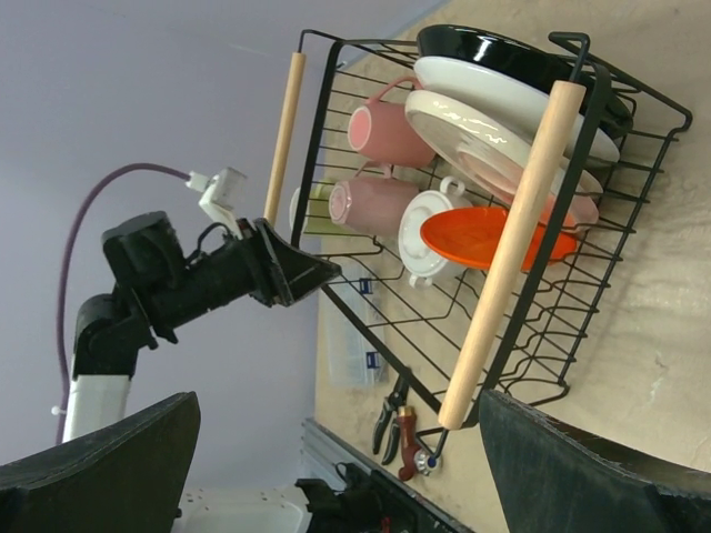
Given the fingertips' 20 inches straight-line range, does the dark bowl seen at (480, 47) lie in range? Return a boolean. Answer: true
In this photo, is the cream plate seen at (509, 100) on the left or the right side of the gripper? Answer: right
